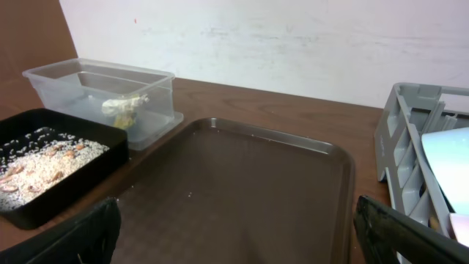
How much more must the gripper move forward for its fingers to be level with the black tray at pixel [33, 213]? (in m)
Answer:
0.137 m.
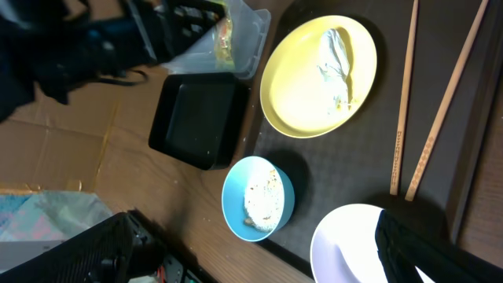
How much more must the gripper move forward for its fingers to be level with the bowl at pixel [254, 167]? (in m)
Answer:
0.276 m.
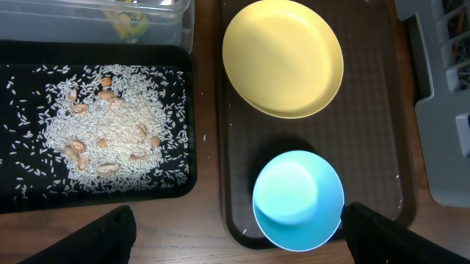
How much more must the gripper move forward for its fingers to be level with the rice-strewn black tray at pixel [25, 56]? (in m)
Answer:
0.222 m.
